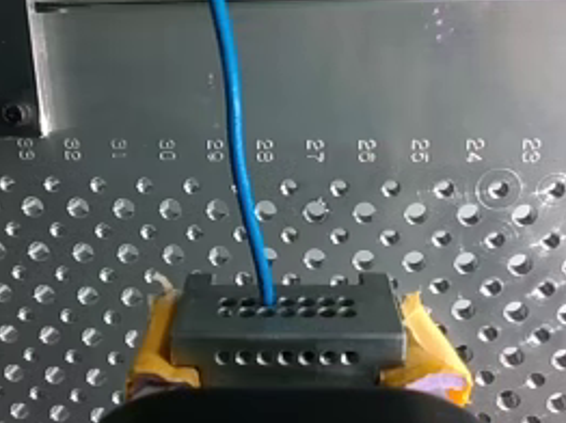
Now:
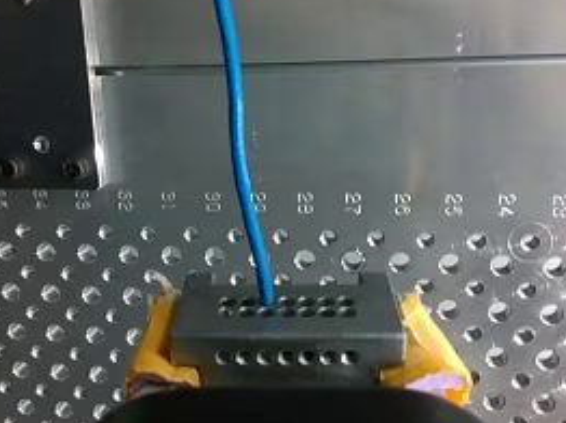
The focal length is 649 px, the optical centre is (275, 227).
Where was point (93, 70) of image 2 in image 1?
[34, 6]
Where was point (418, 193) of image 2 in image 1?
[383, 139]
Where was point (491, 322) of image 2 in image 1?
[458, 274]
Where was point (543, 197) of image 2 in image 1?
[512, 141]
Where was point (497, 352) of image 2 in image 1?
[465, 305]
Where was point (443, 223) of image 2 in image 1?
[410, 170]
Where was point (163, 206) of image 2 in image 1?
[113, 155]
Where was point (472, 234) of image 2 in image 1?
[438, 182]
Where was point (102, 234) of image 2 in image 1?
[48, 186]
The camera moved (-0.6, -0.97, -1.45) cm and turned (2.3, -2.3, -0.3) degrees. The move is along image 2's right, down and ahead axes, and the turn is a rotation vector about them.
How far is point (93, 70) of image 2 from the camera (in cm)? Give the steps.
In image 1: (34, 6)
Lens distortion: small
Without the rotation = (34, 6) rotated by (-2.3, 2.3, 0.3) degrees = (67, 36)
Disparity in y = 36 − 70 = -34 px
Pixels from centre = 36 − 227 = -191 px
Depth = (focal length × move down − pixels from centre × move ahead) / disparity = (649 × (-0.97) − (-191) × (-1.45)) / (-34) = (-629.53 − 276.95) / (-34) = -906.48 / (-34) = 26.7 cm
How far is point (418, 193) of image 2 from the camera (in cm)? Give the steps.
In image 1: (383, 139)
Lens distortion: small
Without the rotation = (383, 139) rotated by (-2.3, 2.3, 0.3) degrees = (410, 165)
Disparity in y = 165 − 193 = -28 px
Pixels from centre = 165 − 227 = -62 px
Depth = (focal length × move down − pixels from centre × move ahead) / disparity = (649 × (-0.97) − (-62) × (-1.45)) / (-28) = (-629.53 − 89.9) / (-28) = -719.43 / (-28) = 25.7 cm
